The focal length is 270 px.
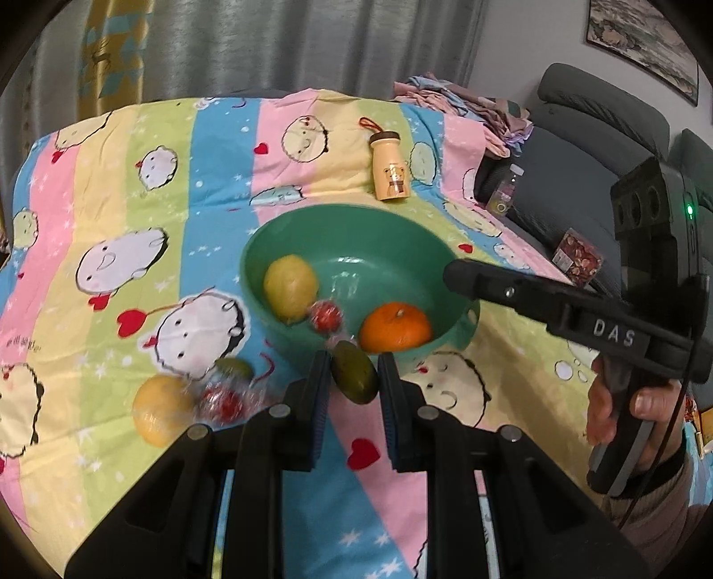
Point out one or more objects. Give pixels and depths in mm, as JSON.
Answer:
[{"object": "small green mango", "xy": [354, 377], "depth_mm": 108}]

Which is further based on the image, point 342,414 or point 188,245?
point 188,245

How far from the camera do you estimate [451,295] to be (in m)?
0.257

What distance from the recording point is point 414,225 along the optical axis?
0.299 metres

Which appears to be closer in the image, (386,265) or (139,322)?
(139,322)

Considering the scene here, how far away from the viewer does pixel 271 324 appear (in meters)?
0.172

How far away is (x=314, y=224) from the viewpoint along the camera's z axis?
30.2 centimetres

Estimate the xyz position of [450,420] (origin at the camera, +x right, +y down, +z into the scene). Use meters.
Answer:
(0.028, 0.039, 0.072)

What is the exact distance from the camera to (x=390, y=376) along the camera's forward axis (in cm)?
9.9

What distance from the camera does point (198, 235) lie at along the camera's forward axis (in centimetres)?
35.0

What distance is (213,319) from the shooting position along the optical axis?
9.82 inches

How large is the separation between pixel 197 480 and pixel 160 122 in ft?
1.747

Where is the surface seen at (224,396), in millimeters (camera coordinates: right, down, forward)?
(-97, 77, 171)

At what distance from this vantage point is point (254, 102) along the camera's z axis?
1.319ft

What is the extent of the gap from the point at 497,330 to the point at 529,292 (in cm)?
22.5

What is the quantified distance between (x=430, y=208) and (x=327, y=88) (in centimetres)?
66.1

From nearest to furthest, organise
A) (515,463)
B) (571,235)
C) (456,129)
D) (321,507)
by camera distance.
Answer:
(515,463) < (321,507) < (571,235) < (456,129)

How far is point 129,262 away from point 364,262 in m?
0.330
